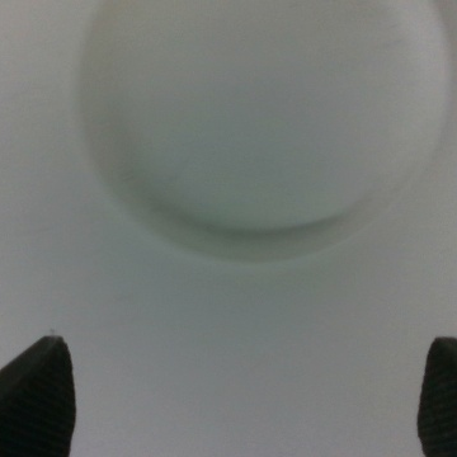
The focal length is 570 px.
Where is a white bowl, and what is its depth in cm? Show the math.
Position in the image: (263, 121)
Opposite edges: (84, 130), (441, 130)
Apparent size = 441 - 84 = 357 px
Actual size ~ 18.2 cm
Depth = focal length * actual size / apparent size = 570 * 18.2 / 357 = 29.1 cm
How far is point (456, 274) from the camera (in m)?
0.28
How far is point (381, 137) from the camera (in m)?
0.29
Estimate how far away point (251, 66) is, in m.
0.30
